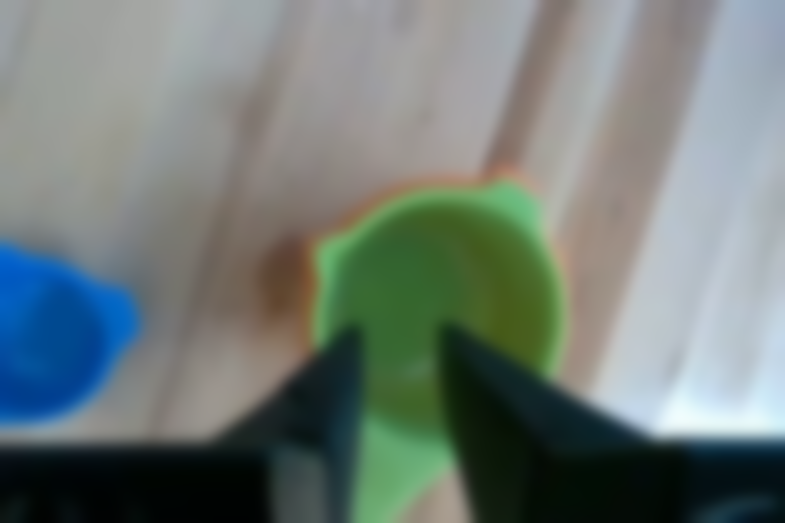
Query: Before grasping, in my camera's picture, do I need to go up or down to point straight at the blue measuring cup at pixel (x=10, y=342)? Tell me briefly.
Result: Move the hand down.
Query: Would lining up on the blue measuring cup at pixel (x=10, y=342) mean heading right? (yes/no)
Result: no
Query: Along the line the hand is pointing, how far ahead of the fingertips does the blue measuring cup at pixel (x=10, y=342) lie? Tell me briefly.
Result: 4.5 cm ahead.
